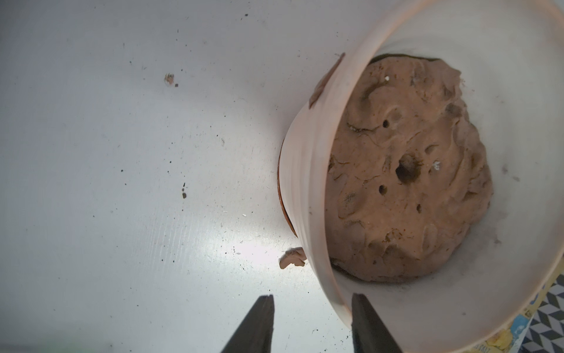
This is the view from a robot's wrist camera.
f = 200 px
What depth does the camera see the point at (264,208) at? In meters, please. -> 0.261 meters.
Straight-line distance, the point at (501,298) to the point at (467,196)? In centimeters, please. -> 7.7 centimeters.
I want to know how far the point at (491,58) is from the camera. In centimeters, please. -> 12.7 centimeters.
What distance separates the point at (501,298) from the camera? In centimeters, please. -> 15.3 centimeters.
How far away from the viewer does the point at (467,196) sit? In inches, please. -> 6.8 inches.
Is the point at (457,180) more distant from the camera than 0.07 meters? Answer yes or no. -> Yes.
